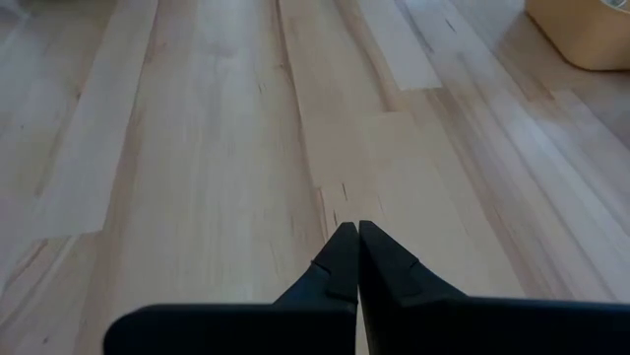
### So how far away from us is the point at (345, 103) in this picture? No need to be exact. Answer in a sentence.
It's about 28 cm away.

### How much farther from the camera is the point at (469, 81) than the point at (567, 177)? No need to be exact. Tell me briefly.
6 cm behind.

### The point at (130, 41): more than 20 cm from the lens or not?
yes

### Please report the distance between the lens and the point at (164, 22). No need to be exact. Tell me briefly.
Close to 34 cm.

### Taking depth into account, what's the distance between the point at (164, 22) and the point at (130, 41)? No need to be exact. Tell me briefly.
~5 cm

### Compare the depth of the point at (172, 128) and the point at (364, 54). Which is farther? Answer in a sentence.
It would be the point at (364, 54).

